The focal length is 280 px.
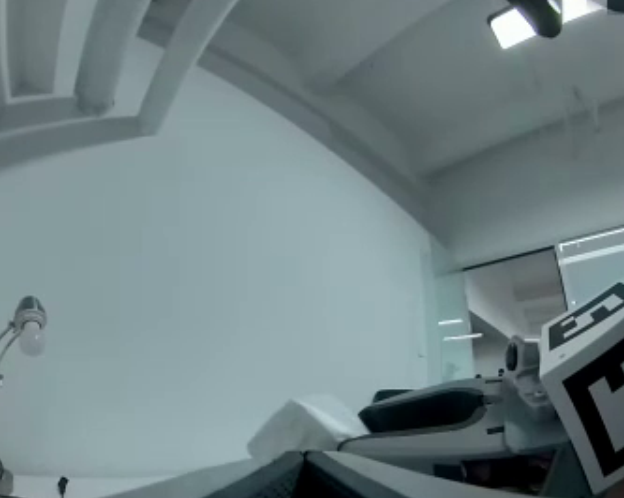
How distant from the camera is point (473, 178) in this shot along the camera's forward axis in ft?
8.99

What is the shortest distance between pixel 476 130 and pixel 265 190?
2.43 m

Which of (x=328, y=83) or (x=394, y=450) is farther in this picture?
(x=328, y=83)

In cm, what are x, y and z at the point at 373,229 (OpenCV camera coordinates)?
(38.1, -12.8, 176.5)

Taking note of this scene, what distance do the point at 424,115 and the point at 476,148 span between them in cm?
69.2

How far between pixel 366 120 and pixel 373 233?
1303 mm

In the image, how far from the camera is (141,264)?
777mm

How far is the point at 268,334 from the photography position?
3.275ft

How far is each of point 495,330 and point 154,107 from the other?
388.8cm

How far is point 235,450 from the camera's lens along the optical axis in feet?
2.46

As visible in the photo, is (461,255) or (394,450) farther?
(461,255)

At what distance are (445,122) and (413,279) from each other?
166.5cm

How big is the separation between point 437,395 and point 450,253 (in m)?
2.72

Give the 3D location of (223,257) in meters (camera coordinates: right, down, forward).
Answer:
(-0.310, 0.024, 0.982)

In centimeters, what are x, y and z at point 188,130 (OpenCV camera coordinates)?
(-47.5, -48.4, 106.3)

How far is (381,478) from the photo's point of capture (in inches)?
2.61

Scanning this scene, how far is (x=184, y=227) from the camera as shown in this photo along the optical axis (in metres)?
0.92

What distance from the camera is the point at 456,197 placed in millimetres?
2812

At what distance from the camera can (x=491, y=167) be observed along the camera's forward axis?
8.649 ft

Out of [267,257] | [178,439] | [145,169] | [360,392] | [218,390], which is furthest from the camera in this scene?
[360,392]

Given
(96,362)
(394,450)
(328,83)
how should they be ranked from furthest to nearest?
(328,83)
(96,362)
(394,450)

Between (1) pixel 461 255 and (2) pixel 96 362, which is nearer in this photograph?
(2) pixel 96 362

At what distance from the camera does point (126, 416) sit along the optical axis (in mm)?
588
